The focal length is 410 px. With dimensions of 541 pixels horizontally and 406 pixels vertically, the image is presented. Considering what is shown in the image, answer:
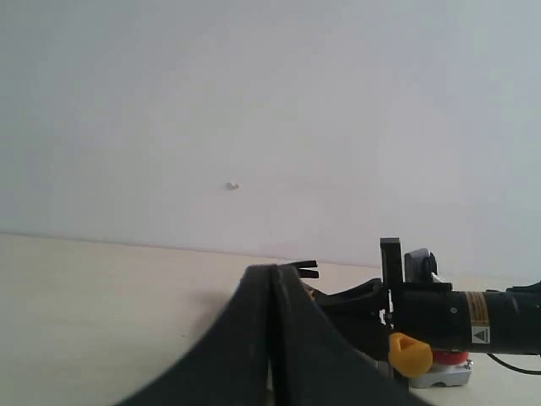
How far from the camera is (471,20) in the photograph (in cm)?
69.9

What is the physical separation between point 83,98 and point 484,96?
26.45 inches

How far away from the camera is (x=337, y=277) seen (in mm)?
752

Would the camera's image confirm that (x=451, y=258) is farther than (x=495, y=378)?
Yes

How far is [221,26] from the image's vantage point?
61.2cm

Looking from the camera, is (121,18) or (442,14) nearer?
(121,18)

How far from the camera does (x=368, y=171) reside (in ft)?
2.469

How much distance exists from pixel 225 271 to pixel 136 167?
21.9 cm

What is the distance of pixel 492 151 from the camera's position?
0.798 m

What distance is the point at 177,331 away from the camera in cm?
50.5

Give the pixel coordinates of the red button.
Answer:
[448,358]

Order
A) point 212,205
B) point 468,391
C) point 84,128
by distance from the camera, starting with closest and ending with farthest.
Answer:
point 468,391 < point 84,128 < point 212,205

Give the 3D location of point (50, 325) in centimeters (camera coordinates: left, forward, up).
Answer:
(24.3, 46.7, -15.7)

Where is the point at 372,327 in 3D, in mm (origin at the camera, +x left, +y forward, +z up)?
(-89, 360, -123)

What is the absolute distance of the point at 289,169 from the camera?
71.5 cm

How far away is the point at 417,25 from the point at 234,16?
11.79 inches

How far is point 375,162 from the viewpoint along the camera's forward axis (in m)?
0.750

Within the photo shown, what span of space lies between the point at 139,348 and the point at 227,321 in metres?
0.430
